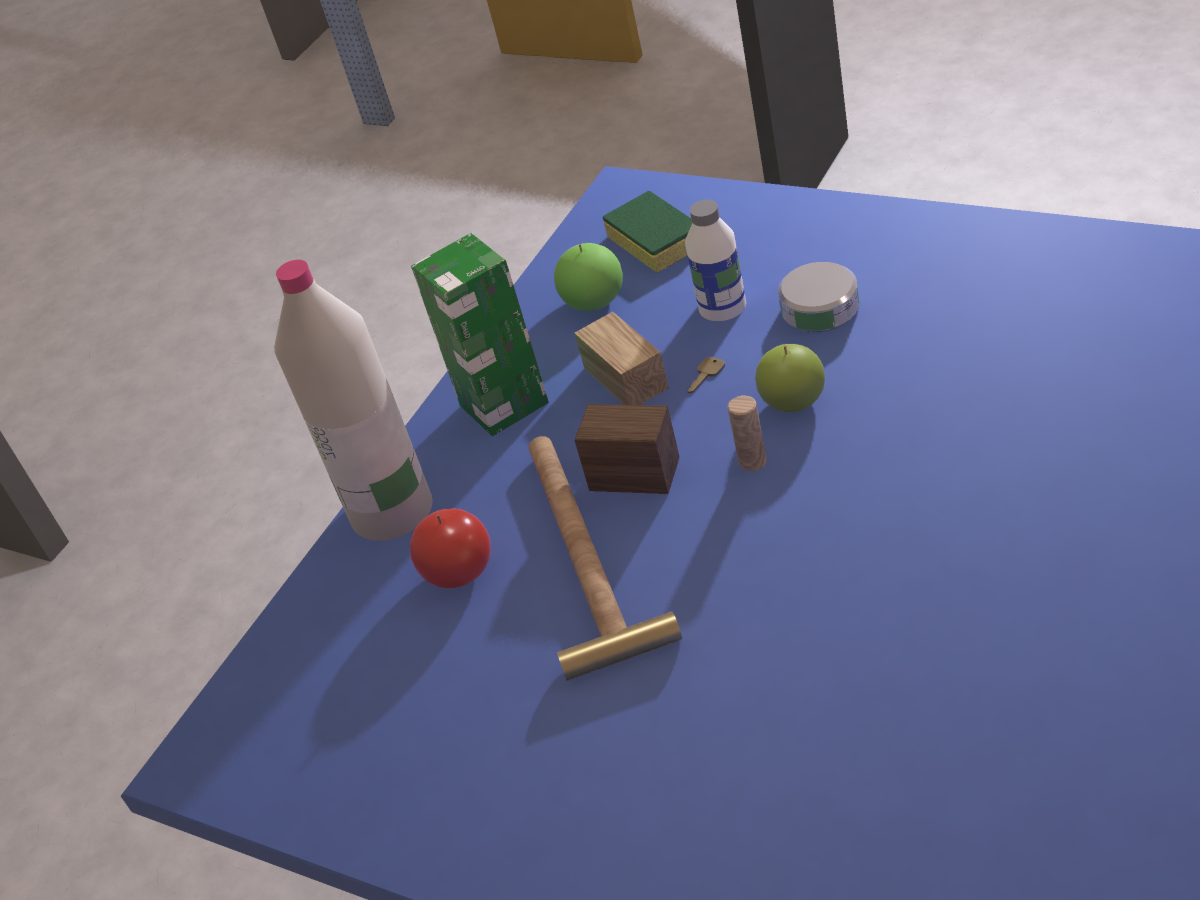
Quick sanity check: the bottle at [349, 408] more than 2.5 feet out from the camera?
Yep.

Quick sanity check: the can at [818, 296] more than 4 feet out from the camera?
Yep.

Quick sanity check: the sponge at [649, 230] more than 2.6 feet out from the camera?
Yep.

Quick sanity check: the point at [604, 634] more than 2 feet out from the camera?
Yep.

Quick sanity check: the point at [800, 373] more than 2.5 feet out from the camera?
Yep.

